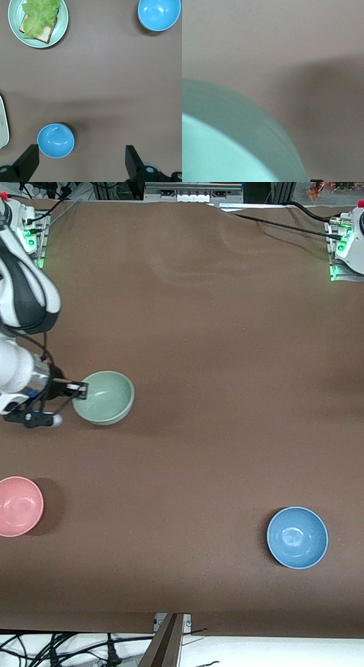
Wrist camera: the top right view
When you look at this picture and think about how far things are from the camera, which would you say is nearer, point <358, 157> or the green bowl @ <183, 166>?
green bowl @ <183, 166>
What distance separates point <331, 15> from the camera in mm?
221
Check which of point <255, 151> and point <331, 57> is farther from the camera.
point <331, 57>
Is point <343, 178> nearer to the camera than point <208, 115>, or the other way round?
point <208, 115>
